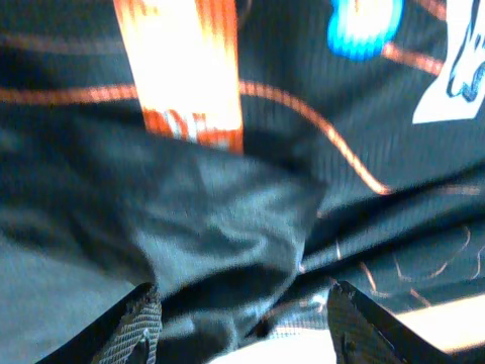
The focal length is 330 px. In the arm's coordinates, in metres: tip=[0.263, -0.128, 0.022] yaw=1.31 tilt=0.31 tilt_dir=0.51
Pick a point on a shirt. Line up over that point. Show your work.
Shirt: at (221, 218)
Spot straight below the gripper: (232, 257)
Error right in the image ≈ -0.003 m
Error up in the image ≈ 0.018 m
Image right, in the arm's axes = (cos(yaw), sin(yaw)) = (cos(1.31), sin(1.31)) = (0.258, 0.966)
Image up, in the arm's axes = (-sin(yaw), cos(yaw)) = (-0.966, 0.258)
Move = error right · image right + error up · image up = -0.003 · (0.258, 0.966) + 0.018 · (-0.966, 0.258) = (-0.018, 0.002) m
Goal = tip + move = (0.263, -0.128) + (-0.018, 0.002) = (0.245, -0.126) m
Distance to move = √((-0.018)² + 0.002²) = 0.018 m
Lined up to begin with (within 0.02 m)? 0.018 < 0.02, so yes
